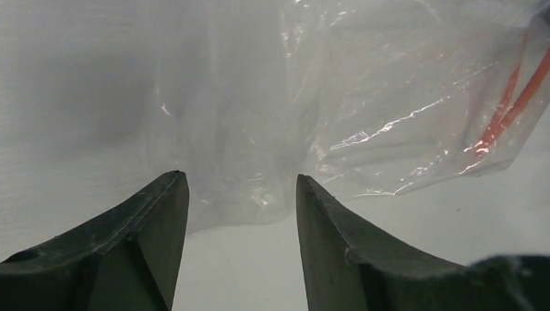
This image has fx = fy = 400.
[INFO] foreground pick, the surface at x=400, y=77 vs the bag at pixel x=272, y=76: The bag at pixel x=272, y=76.
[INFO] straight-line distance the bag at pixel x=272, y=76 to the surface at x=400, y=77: 84 mm.
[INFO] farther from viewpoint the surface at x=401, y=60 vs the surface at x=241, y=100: The surface at x=401, y=60.
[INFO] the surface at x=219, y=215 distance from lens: 220 mm.
